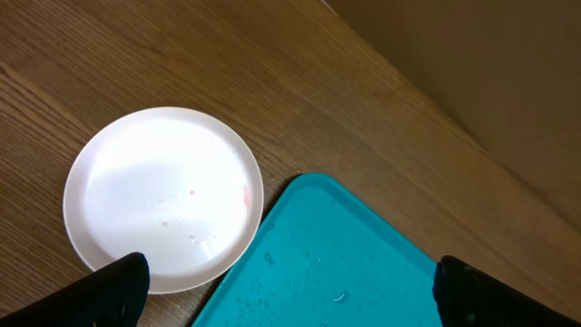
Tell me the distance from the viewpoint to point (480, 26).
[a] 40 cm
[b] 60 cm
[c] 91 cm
a
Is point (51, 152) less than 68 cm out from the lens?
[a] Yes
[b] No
a
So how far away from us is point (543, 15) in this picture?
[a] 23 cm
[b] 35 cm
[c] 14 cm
b
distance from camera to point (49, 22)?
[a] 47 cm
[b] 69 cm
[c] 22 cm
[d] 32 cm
d
